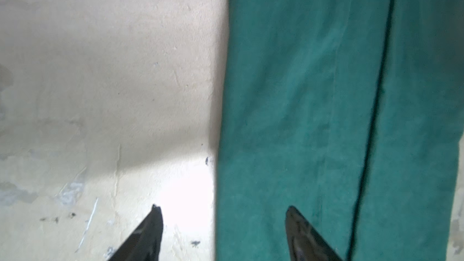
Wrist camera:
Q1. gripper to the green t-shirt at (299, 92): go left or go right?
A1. Right.

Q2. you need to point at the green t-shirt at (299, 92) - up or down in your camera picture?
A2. Up.

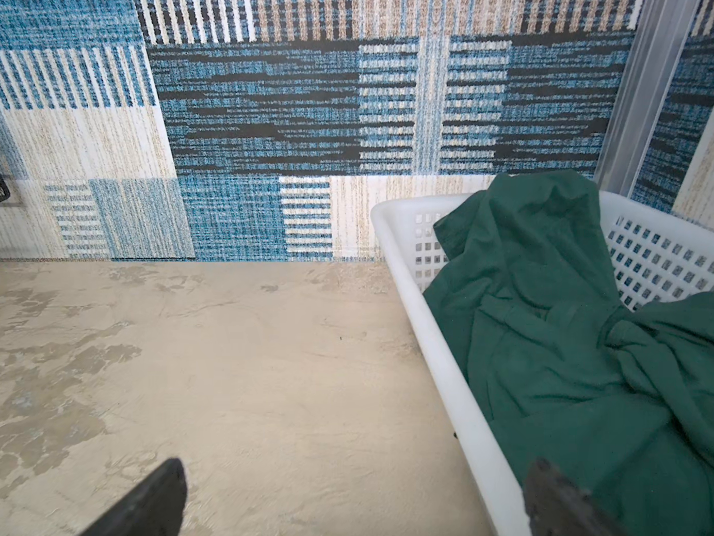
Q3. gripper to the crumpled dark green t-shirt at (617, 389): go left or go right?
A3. Right.

